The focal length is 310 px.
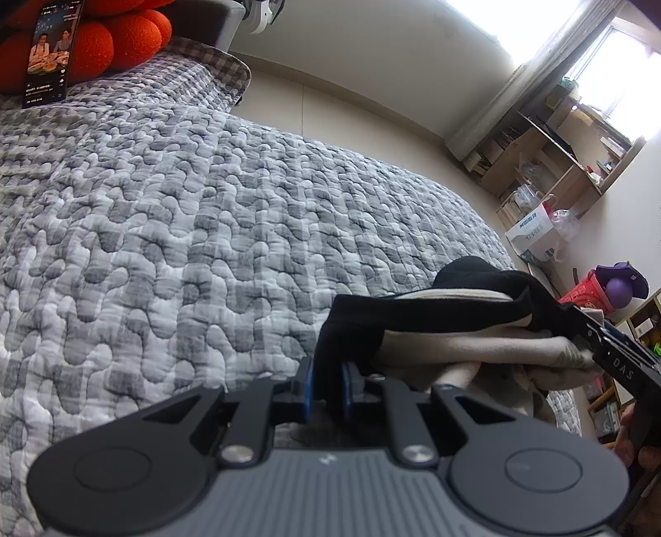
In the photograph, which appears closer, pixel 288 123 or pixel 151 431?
pixel 151 431

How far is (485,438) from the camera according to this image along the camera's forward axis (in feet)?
0.200

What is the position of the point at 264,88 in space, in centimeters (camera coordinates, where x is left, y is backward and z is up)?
(37.7, -152.6, 120.9)

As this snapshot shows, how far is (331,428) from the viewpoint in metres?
0.158

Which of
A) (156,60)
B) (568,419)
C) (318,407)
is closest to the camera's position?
(318,407)

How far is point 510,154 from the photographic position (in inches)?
76.10

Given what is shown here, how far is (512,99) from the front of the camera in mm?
1691

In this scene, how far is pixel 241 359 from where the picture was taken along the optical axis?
16.9 cm

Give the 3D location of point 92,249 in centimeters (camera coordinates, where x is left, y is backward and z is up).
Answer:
(14.9, -15.3, 2.6)

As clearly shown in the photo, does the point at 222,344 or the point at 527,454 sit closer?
the point at 527,454

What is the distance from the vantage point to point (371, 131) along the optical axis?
5.736ft

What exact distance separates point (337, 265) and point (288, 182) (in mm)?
105

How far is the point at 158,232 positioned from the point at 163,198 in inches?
1.49

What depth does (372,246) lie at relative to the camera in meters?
0.287

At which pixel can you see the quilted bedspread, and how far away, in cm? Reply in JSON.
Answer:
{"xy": [207, 207], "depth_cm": 22.2}

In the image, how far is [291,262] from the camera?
229mm

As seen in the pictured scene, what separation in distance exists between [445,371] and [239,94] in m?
0.663

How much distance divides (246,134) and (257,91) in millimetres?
1526
